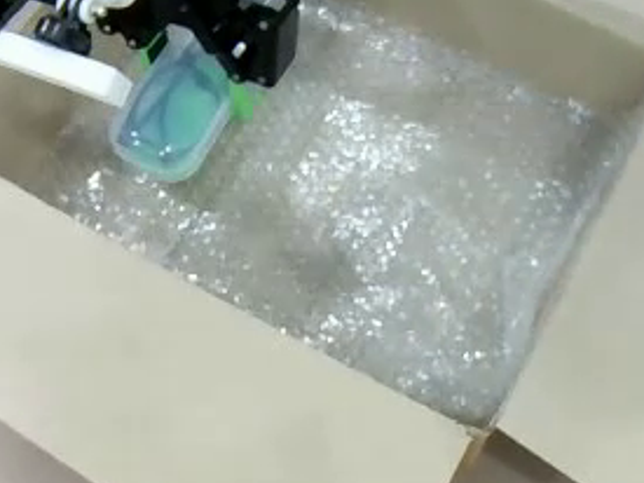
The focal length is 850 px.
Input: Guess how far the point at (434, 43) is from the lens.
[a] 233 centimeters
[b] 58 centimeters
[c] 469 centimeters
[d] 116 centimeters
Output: b
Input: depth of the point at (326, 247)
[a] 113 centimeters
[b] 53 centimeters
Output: b
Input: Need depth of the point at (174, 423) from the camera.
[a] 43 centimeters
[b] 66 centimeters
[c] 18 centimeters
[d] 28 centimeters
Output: a
